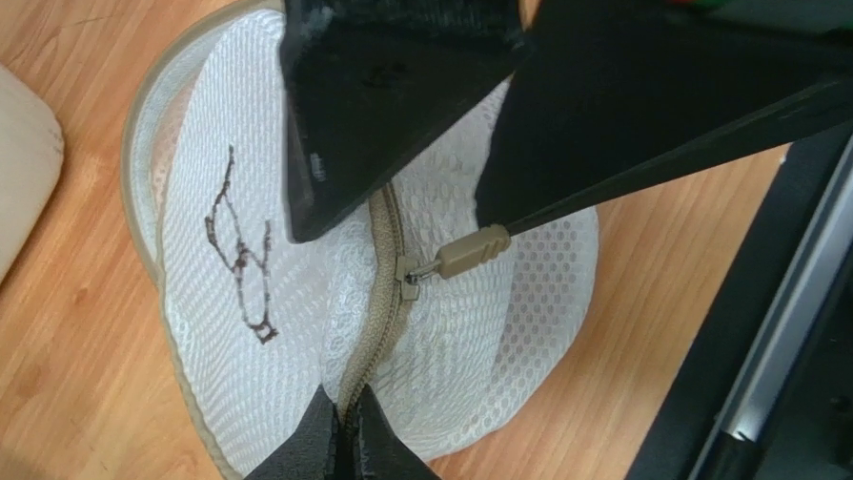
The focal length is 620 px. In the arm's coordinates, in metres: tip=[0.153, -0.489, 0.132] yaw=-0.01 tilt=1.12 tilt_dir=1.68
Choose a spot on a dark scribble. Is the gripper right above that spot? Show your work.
Dark scribble: at (246, 261)
Going straight down, the gripper lands at: (416, 433)
Gap right in the image ≈ -0.033 m
Gap up in the image ≈ 0.043 m
Image right, in the arm's axes = (cos(yaw), sin(yaw)) = (cos(-0.01), sin(-0.01)) = (1.000, -0.010)
Image up, in the arm's axes = (-sin(yaw), cos(yaw)) = (0.010, 1.000)
Move = gap right × image right + gap up × image up = -0.033 × (1.000, -0.010) + 0.043 × (0.010, 1.000) = (-0.033, 0.043) m
Target = tip + move = (0.153, -0.489) + (-0.033, 0.043) = (0.120, -0.446) m
Length of the move = √((-0.033)² + 0.043²) = 0.054 m
Lined up (within 0.02 m)? 0.054 ≥ 0.02, so no
